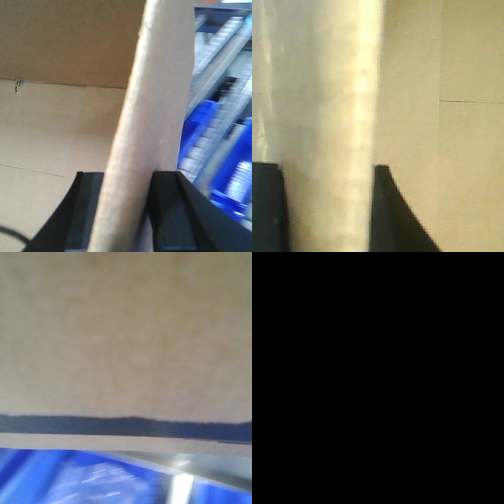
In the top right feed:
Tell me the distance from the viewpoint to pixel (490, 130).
35.3 centimeters
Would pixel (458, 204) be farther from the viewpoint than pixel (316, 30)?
yes
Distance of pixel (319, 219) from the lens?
8.0 centimeters
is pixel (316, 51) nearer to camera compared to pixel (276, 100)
yes
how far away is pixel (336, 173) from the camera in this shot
7.8 centimeters
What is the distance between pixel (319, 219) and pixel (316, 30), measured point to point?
3.0 centimeters
